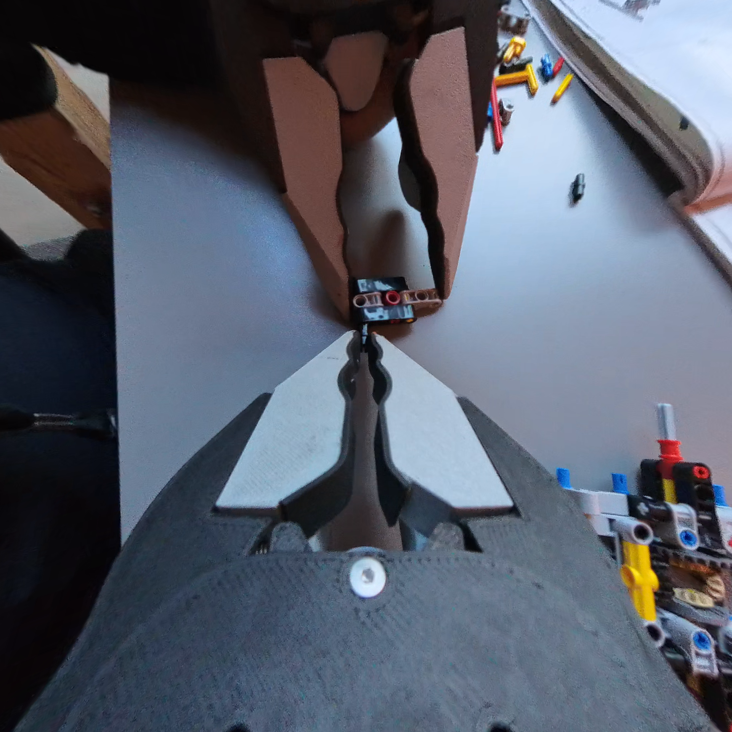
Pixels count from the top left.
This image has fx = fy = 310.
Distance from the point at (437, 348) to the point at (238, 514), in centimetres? 12.4
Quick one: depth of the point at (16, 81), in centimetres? 24.0
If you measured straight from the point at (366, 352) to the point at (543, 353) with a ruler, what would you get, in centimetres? 9.3
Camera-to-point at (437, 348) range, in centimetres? 16.2
